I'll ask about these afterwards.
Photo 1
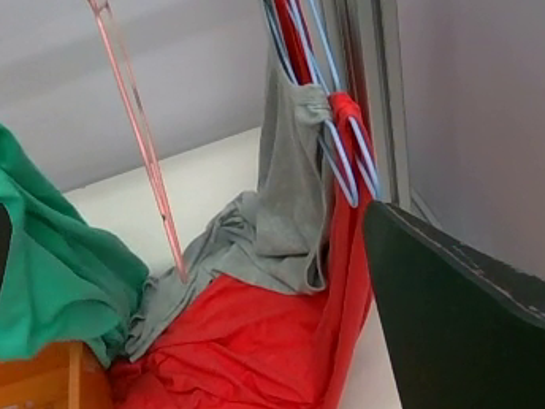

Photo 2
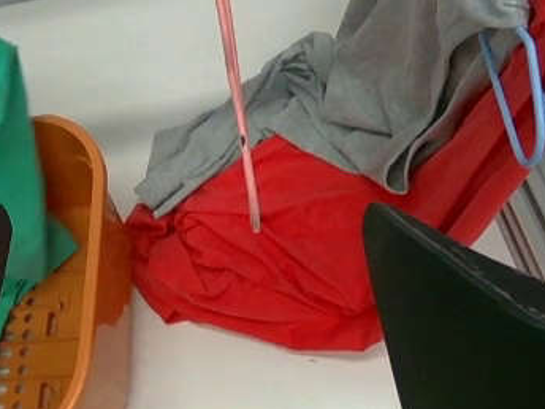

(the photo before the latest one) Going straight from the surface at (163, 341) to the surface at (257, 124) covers 460 millimetres.
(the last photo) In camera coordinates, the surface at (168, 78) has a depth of 713 millimetres.
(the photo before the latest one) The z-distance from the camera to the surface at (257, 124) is 1034 millimetres.
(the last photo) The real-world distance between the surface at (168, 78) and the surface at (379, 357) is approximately 383 millimetres.
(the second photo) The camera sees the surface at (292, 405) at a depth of 541 millimetres.
